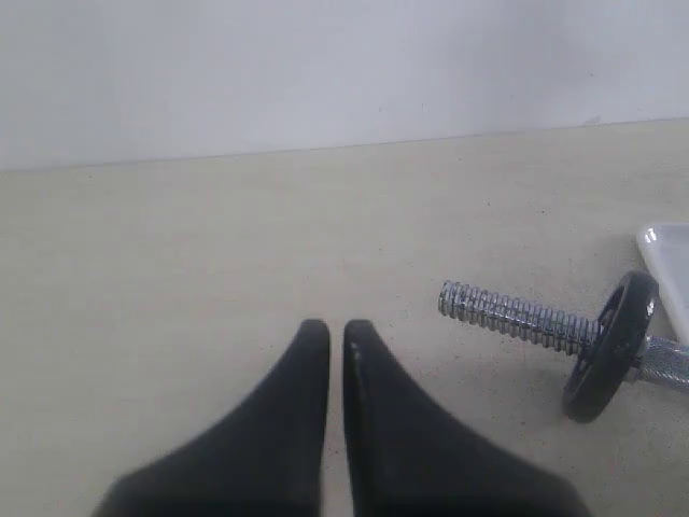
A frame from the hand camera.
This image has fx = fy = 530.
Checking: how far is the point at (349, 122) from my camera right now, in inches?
about 25.0 in
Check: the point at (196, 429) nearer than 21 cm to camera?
no
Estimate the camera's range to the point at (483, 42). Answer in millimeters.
about 593 mm
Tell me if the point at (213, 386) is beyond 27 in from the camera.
no
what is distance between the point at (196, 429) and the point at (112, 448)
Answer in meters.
about 0.049 m
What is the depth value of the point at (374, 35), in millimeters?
about 569 mm
